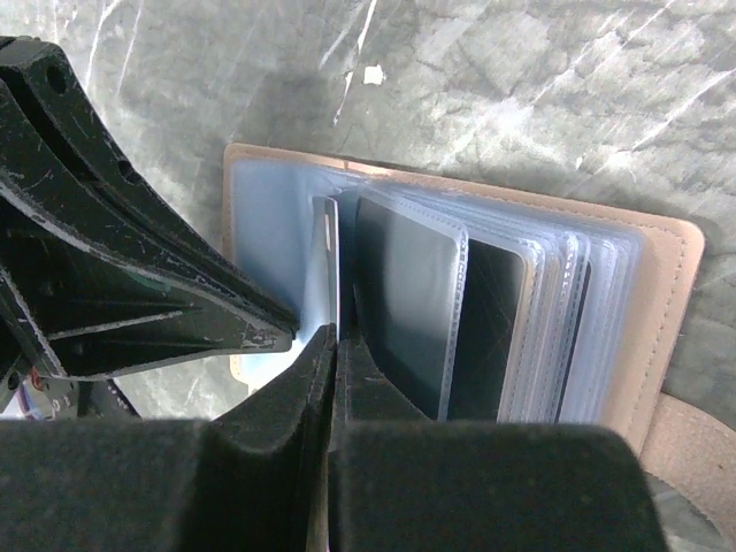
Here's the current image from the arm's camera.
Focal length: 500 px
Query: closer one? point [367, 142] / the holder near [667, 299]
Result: holder near [667, 299]
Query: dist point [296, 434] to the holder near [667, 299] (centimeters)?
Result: 9
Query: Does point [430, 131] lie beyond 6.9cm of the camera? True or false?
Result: true
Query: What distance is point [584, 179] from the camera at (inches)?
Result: 5
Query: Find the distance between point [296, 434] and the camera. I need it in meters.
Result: 0.07
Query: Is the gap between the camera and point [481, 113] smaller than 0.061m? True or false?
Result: false
